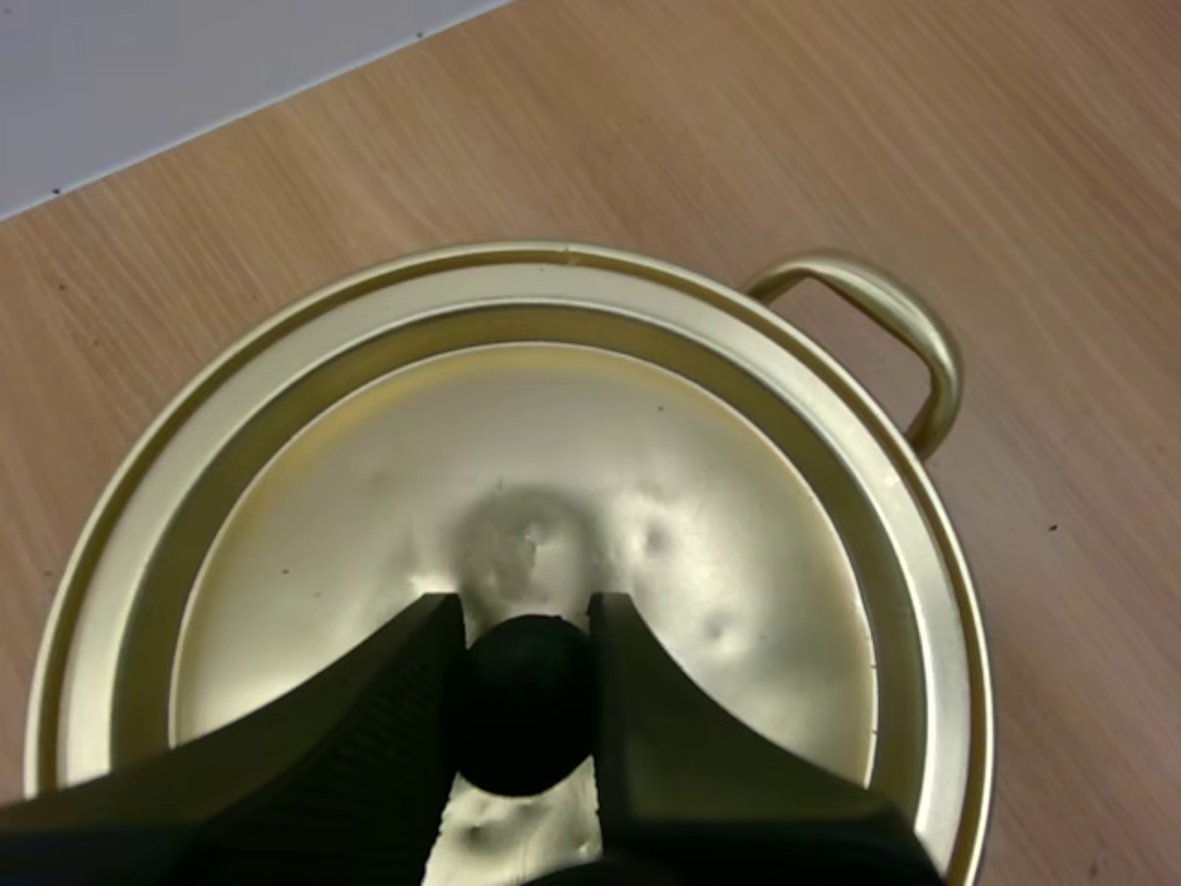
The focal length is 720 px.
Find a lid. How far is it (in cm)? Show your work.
Position in the image: (510, 425)
Edge pixels: (103, 498), (970, 583)
Span in pixels = sqrt((970 - 103)^2 + (583 - 498)^2) = 871 px
Actual span: about 16.9 cm
Depth = focal length * actual span / span in pixels = 720 * 16.9 / 871 = 14.0 cm
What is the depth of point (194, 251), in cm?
23.8
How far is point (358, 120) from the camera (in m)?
0.255
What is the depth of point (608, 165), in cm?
25.5
